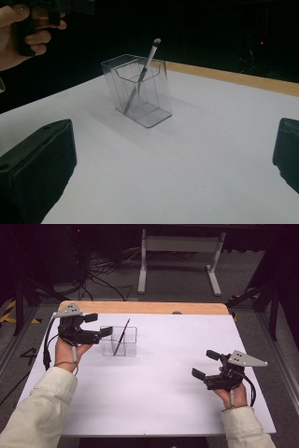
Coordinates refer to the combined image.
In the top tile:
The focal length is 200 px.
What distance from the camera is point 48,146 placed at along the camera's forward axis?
0.069 metres

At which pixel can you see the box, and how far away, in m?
(156,100), 0.340 m

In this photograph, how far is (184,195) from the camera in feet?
0.735

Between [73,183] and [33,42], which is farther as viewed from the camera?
[33,42]

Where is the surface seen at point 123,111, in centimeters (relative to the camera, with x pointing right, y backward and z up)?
(-5.0, -40.2, 0.1)

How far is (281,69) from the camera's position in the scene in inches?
65.51

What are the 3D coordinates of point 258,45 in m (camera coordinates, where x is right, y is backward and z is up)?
(0.975, -1.778, 0.598)

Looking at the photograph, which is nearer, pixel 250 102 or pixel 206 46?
pixel 250 102

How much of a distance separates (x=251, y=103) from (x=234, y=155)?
142 mm

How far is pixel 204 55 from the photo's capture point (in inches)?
61.31

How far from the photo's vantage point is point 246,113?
0.335m

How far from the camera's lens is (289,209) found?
0.188 meters

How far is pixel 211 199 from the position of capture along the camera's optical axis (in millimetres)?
214

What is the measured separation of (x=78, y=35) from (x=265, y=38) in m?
1.608

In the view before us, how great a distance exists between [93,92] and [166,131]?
0.931 feet

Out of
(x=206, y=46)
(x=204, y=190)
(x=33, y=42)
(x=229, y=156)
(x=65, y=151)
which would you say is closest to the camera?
(x=65, y=151)

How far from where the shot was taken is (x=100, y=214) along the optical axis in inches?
8.85

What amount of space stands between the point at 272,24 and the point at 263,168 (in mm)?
1828
